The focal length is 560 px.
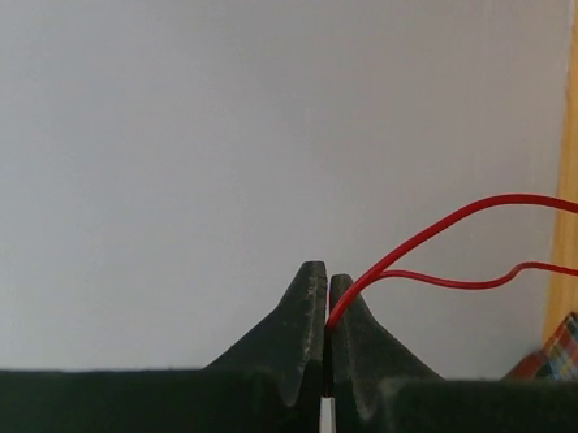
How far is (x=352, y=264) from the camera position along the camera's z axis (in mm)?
480

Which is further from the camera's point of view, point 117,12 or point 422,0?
point 422,0

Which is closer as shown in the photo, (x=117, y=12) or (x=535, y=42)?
(x=117, y=12)

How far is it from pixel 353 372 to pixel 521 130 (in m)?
0.459

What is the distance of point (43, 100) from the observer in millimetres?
408

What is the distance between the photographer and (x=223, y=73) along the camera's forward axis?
427 millimetres

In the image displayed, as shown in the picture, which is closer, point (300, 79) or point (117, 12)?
point (117, 12)

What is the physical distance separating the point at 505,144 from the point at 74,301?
0.378 m

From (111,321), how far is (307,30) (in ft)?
0.896

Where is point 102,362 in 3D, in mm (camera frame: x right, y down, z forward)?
(-146, 115, 456)

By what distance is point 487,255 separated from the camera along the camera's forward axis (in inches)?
19.74

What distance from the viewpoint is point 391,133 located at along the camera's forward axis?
461 mm

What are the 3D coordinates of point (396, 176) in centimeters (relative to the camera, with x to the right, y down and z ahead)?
(9.1, -3.4, 47.0)

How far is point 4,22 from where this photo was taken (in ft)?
1.291

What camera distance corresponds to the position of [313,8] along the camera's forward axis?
1.409 feet

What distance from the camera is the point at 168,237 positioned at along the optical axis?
0.445 m

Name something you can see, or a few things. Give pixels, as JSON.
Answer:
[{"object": "red cable", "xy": [500, 203]}]

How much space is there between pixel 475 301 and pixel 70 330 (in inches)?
13.61
